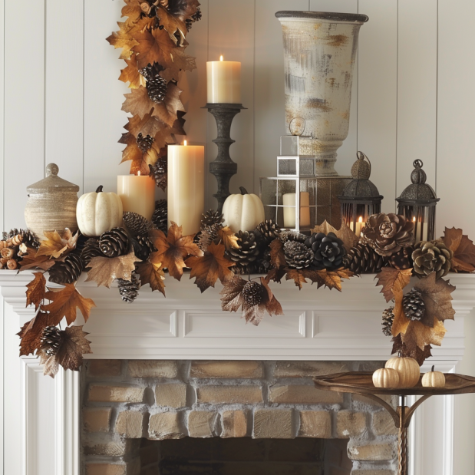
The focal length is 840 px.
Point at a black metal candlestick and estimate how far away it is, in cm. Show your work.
Pixel: (223, 148)
Opposite edges: (220, 212), (225, 103)
Size in pixels = sqrt((225 - 220)^2 + (212 - 103)^2) = 109 px
Physical size: about 26.8 cm
Depth = focal length * physical size / size in pixels = 840 * 26.8 / 109 = 206.5 cm
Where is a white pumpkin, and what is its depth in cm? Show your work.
Pixel: (98, 212)
Opposite edges: (77, 225), (120, 199)
Size in pixels = sqrt((120 - 77)^2 + (225 - 199)^2) = 50 px
Physical size: about 11.5 cm
Depth = focal length * physical size / size in pixels = 840 * 11.5 / 50 = 193.2 cm
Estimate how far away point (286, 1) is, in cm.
213.8
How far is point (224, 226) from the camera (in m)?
1.978
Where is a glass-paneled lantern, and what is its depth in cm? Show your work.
Pixel: (360, 196)
Opposite edges: (356, 234), (364, 153)
Size in pixels = sqrt((364 - 356)^2 + (234 - 153)^2) = 81 px
Physical size: about 19.1 cm
Depth = focal length * physical size / size in pixels = 840 * 19.1 / 81 = 198.1 cm
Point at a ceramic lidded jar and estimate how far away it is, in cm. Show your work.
Pixel: (51, 204)
Opposite edges: (42, 238), (57, 165)
Size in pixels = sqrt((57 - 42)^2 + (238 - 165)^2) = 75 px
Physical size: about 17.5 cm
Depth = focal length * physical size / size in pixels = 840 * 17.5 / 75 = 196.0 cm
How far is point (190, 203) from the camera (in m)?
2.010
